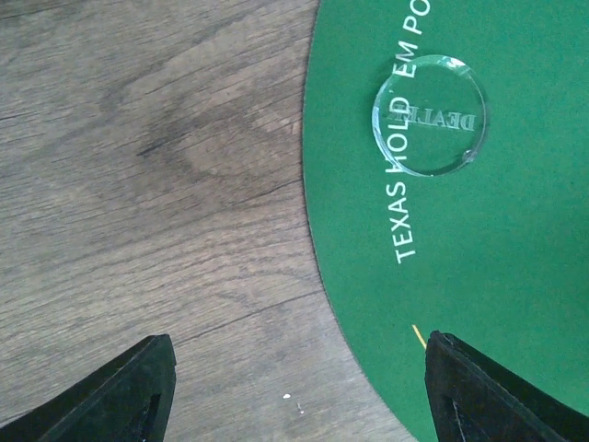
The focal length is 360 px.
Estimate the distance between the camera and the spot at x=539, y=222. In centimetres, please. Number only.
20.0
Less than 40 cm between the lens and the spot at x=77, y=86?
Yes
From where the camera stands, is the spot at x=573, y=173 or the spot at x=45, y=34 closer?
spot at x=45, y=34
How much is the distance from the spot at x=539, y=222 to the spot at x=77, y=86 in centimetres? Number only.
25.3
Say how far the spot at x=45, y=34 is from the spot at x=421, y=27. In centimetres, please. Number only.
18.5
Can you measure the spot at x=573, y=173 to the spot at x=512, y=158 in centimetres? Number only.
3.8
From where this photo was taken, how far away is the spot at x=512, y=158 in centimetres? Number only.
19.5
